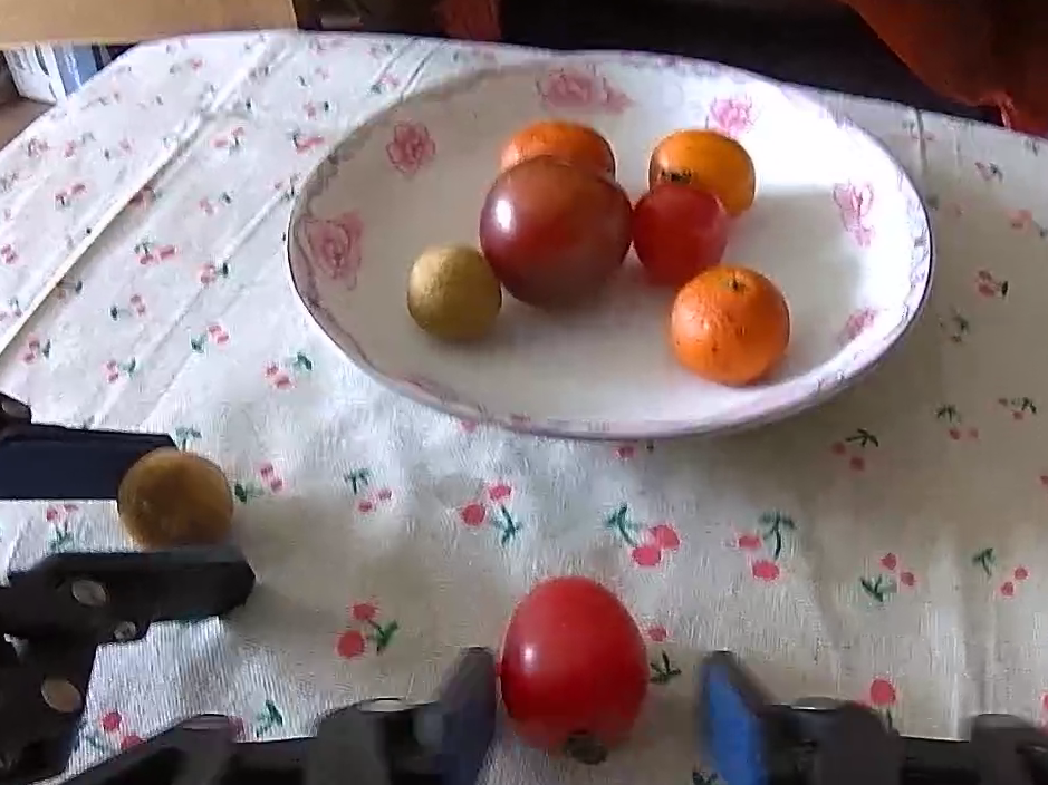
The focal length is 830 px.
> Does hugging the left side of the frame give less or more clearance from the small orange at (729,315) than hugging the right side?
more
> Viewed in portrait after an anticlockwise quarter-turn, does the plate at (835,229) lie toward the top or bottom?
top
